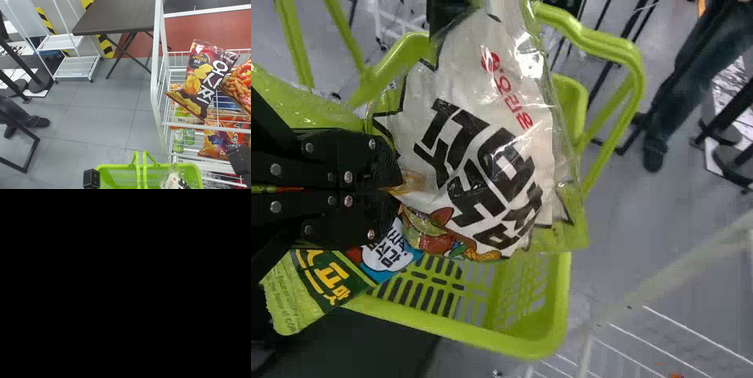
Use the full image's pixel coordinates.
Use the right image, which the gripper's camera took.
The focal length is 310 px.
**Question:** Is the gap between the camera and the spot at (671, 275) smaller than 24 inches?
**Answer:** Yes

